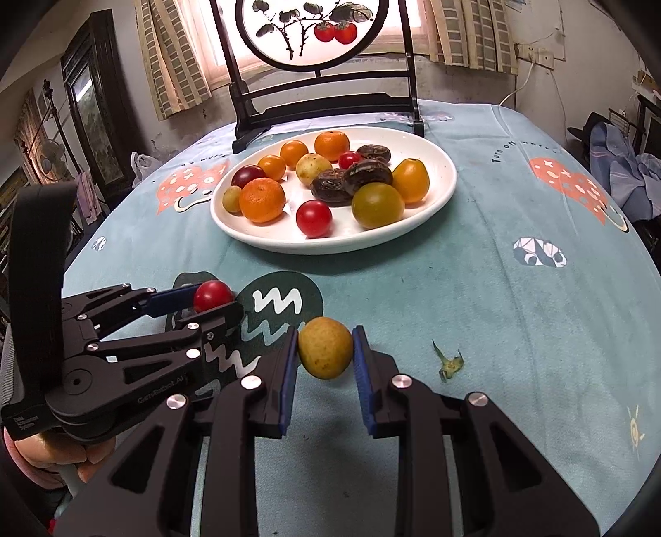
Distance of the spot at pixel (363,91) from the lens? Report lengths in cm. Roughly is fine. 86 centimeters.
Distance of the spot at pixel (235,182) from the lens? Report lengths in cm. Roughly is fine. 25 centimeters.
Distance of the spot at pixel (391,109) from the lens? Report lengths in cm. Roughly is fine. 39 centimeters.
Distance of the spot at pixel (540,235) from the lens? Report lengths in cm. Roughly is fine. 16 centimeters.
